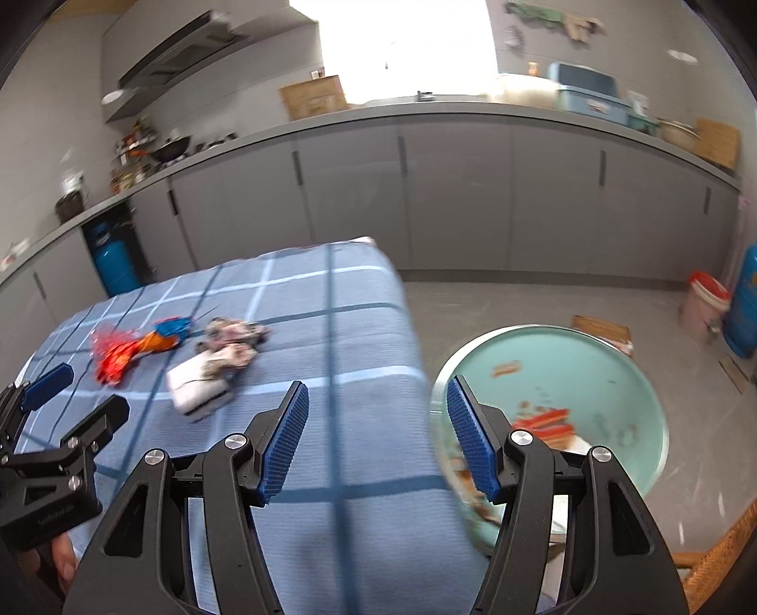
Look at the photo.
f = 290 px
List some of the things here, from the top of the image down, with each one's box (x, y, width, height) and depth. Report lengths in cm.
cardboard box: [279, 75, 70, 45]; 120.7 cm
black wok: [150, 136, 41, 27]; 127.9 cm
light green trash bin: [431, 325, 237, 227]; 22.1 cm

